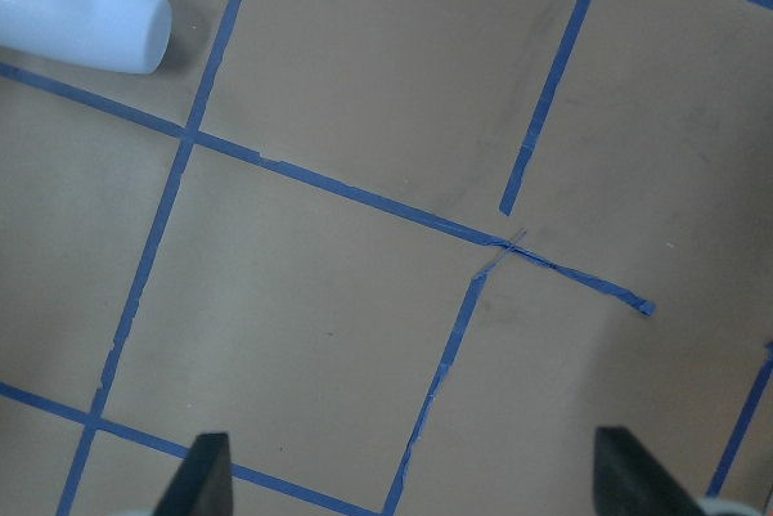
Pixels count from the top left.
(1) Compute the left/right, up/down and forward/back components of the move to the cup, in the hand frame. Roughly is fine. Write numbers in words.
Solution: Left twenty-one centimetres, up eighteen centimetres, forward twenty-four centimetres
